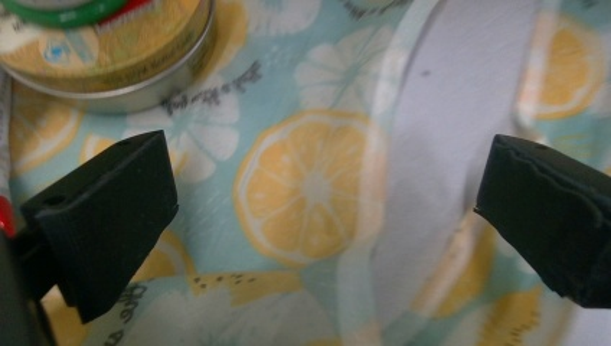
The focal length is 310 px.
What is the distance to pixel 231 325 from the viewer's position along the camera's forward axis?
0.08 m

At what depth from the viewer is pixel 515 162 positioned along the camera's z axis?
74 mm

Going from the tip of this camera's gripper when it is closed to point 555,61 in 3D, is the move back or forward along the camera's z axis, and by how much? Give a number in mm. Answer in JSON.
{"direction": "forward", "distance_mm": 18}

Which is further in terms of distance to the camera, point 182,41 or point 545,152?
point 182,41

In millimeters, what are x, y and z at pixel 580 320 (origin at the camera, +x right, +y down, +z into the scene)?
(86, 46, 97)

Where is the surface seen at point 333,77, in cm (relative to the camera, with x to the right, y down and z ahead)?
(1.0, -3.5, 11.5)

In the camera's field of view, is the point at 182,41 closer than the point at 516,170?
No

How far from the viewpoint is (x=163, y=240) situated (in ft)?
0.31

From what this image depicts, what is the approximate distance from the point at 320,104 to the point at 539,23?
10.3 centimetres

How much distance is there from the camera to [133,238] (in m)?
0.07

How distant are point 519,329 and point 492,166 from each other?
5.3 centimetres

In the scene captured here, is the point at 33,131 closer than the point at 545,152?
No

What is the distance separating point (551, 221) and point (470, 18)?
100 millimetres

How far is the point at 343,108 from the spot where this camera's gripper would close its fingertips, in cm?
2.0

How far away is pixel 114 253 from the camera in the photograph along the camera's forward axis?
0.06 m

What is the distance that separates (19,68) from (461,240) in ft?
0.46

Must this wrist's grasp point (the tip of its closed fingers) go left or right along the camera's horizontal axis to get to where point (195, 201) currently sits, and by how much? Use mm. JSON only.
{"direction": "left", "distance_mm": 40}

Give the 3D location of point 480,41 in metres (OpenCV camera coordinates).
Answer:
(0.072, -0.054, 0.127)

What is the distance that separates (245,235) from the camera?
9.9 cm

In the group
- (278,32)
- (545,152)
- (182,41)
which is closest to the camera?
(545,152)

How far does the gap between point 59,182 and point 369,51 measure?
101mm

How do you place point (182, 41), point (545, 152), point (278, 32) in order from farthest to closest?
point (278, 32)
point (182, 41)
point (545, 152)

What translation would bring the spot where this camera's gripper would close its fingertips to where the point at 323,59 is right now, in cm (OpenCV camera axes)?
(0.2, -3.8, 1.0)

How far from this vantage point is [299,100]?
0.368 feet

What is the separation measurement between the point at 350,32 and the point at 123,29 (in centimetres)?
7.8

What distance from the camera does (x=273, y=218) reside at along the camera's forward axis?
10.0cm

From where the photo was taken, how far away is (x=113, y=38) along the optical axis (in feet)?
0.29
